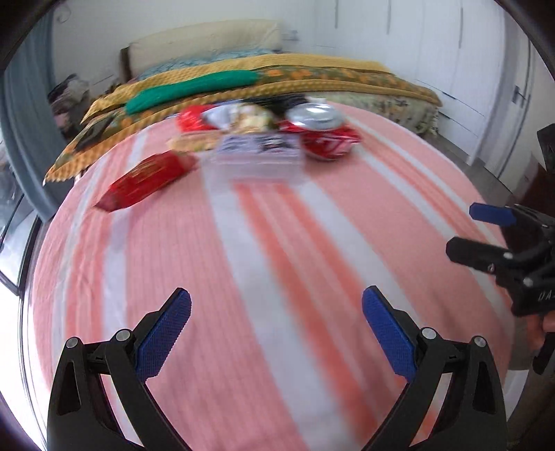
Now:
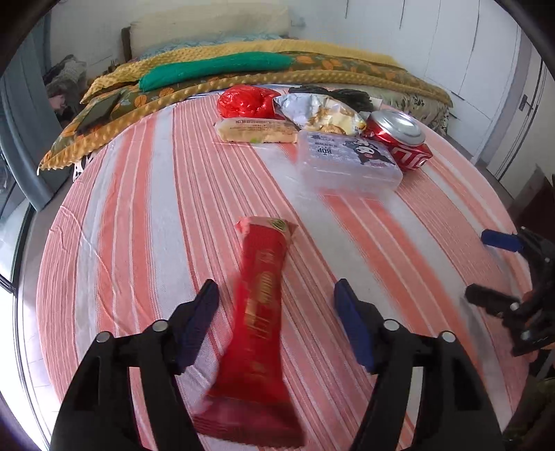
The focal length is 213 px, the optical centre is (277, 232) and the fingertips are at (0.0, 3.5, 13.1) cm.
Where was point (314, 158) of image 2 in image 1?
[218, 154]
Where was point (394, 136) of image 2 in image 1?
[304, 125]
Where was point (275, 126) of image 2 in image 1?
[214, 135]
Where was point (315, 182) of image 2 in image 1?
[226, 174]
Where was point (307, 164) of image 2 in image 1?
[215, 160]
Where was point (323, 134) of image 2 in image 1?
[241, 135]
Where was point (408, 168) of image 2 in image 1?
[333, 154]
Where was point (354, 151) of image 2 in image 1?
[260, 144]
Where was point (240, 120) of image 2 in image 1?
[186, 134]
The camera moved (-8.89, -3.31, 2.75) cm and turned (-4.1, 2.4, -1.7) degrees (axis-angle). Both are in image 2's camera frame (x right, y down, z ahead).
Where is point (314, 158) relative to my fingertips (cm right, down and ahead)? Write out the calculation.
Match in image 1: (218, 154)
Lens distortion: small
Corrected for the turn = (218, 154) rotated by (4.1, -2.4, 1.7) degrees = (209, 133)
Shift in x = 209 − 314 = -105 px
Pixels from centre = 209 − 277 = -68 px
Depth = (focal length × move right − pixels from centre × move ahead) ÷ shift = (213 × (-8.89) − (-68) × 2.75) ÷ (-105) = (-1893.57 − (-187)) ÷ (-105) = -1706.57 ÷ (-105) = 16.3 cm
Right of the camera ≈ 3.0 cm
Down from the camera ≈ -5.9 cm
From the fingertips = (right, down, depth) − fingertips = (3.0, -5.9, 16.3) − (0.0, 3.5, 13.1) = (3.0, -9.4, 3.2) cm
Between the fingers? no
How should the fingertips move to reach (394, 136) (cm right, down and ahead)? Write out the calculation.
Match in image 1: (304, 125)
Lens distortion: too large to triangulate
Estimated depth ≈ 16.5 cm
Right of the camera ≈ 11.0 cm
Down from the camera ≈ -9.0 cm
From the fingertips = (right, down, depth) − fingertips = (11.0, -9.0, 16.5) − (0.0, 3.5, 13.1) = (11.0, -12.5, 3.4) cm
Between the fingers? no
